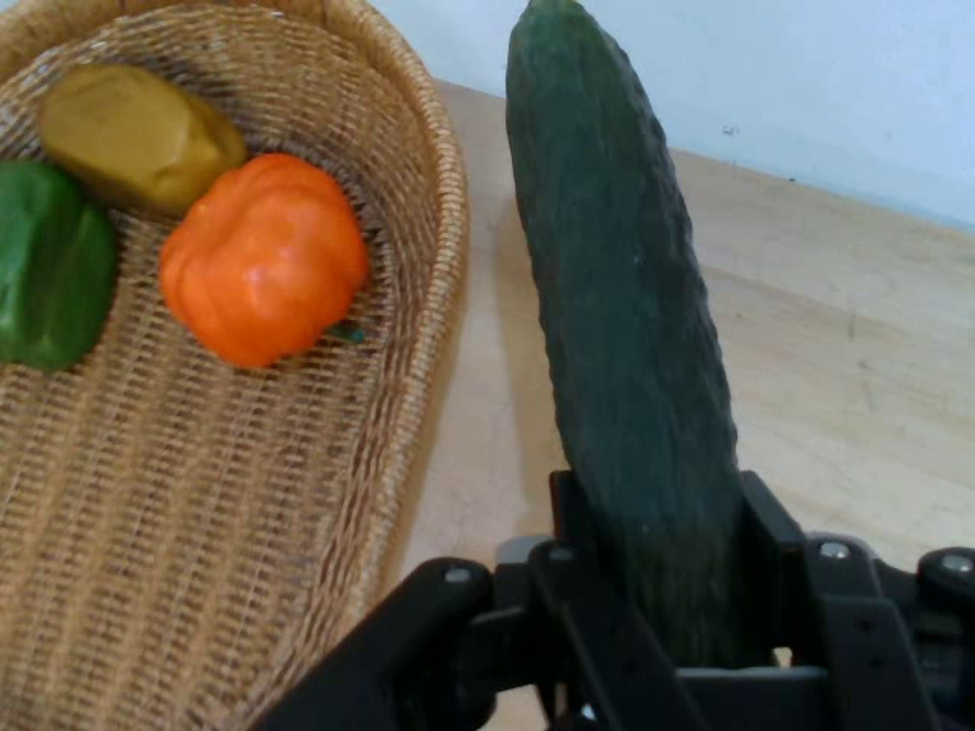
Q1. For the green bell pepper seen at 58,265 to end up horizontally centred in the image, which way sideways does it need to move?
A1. right

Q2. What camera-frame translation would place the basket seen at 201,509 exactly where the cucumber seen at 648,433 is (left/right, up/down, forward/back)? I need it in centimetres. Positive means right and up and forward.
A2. 14, 5, -22

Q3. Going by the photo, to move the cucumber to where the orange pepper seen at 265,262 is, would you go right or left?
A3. left

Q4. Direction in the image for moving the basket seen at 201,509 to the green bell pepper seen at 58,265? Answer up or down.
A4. up

